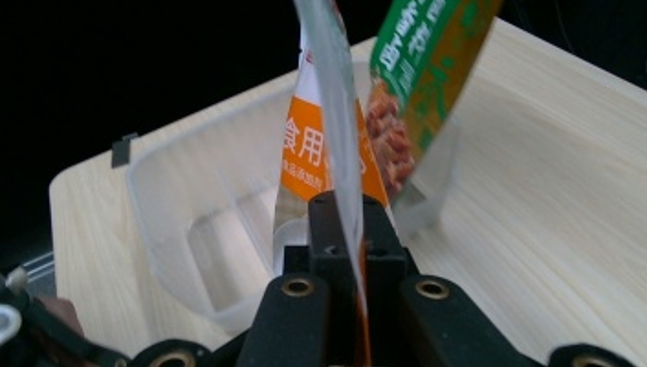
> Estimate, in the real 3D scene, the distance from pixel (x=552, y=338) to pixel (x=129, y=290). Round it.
13 in.
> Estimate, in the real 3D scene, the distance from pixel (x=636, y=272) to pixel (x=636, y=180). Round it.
4 in.
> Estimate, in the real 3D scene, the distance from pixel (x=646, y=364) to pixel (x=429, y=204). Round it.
7 in.
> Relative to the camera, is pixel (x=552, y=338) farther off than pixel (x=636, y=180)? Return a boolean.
False
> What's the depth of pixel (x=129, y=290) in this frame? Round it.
13 in.
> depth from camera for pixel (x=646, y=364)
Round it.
10 in.
